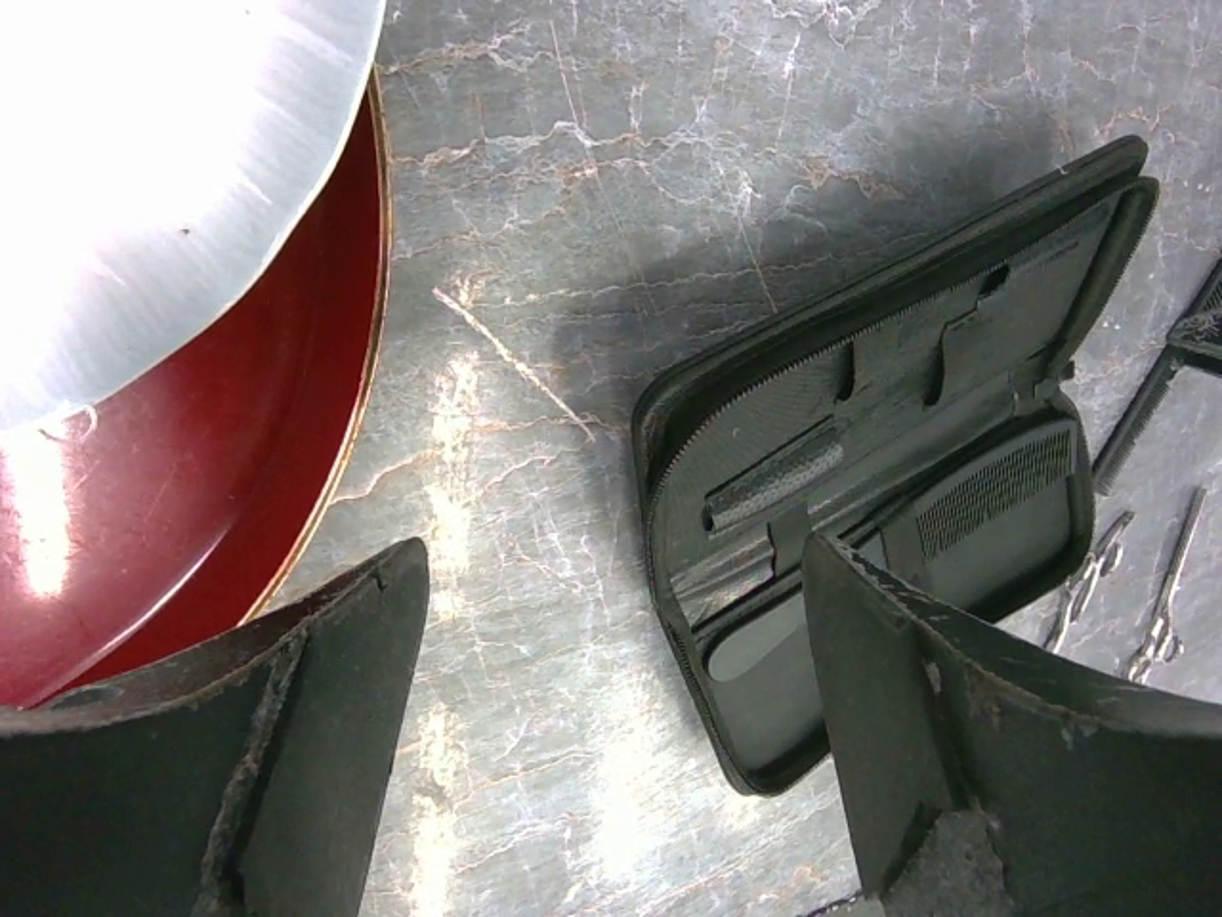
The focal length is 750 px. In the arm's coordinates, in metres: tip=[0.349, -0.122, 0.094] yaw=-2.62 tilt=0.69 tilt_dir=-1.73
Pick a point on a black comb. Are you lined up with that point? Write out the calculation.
Black comb: at (1194, 339)
Spot straight below the gripper: (481, 435)
Error right in the picture ≈ 0.369 m
Error up in the picture ≈ -0.004 m
Picture right, in the arm's axes = (cos(yaw), sin(yaw)) = (cos(-2.62), sin(-2.62)) = (-0.867, -0.498)
Picture up, in the arm's axes = (-sin(yaw), cos(yaw)) = (0.498, -0.867)
Move = error right × picture right + error up × picture up = 0.369 × (-0.867, -0.498) + (-0.004) × (0.498, -0.867) = (-0.322, -0.180) m
Target = tip + move = (0.349, -0.122) + (-0.322, -0.180) = (0.027, -0.302) m
Distance to move = √((-0.322)² + (-0.180)²) = 0.369 m
Lined up (within 0.02 m)? 0.369 ≥ 0.02, so no
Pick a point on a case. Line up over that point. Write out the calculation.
Case: at (892, 419)
Spot straight below the gripper: (481, 435)
Error right in the picture ≈ 0.154 m
Error up in the picture ≈ -0.015 m (measured in the arm's xy plane; from this camera angle, the point appears above the landing spot)
Picture right, in the arm's axes = (cos(yaw), sin(yaw)) = (cos(-2.62), sin(-2.62)) = (-0.867, -0.498)
Picture up, in the arm's axes = (-sin(yaw), cos(yaw)) = (0.498, -0.867)
Move = error right × picture right + error up × picture up = 0.154 × (-0.867, -0.498) + (-0.015) × (0.498, -0.867) = (-0.141, -0.064) m
Target = tip + move = (0.349, -0.122) + (-0.141, -0.064) = (0.208, -0.186) m
Distance to move = √((-0.141)² + (-0.064)²) = 0.155 m
Lined up before the move (within 0.02 m)? 0.155 ≥ 0.02, so no
